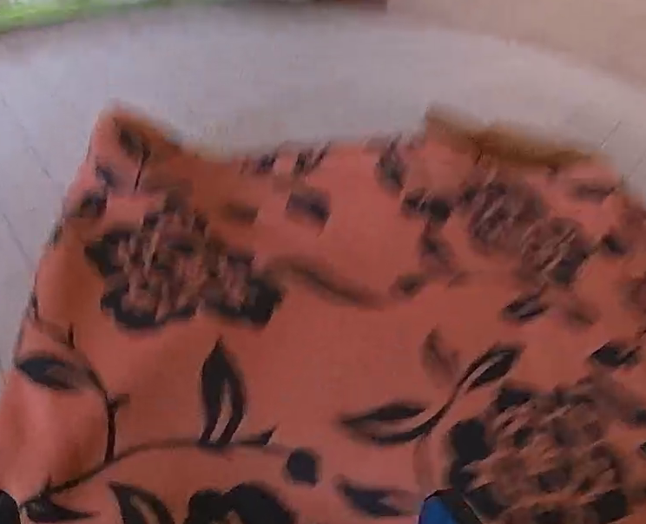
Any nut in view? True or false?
False
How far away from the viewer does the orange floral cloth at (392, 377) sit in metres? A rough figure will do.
0.17 meters
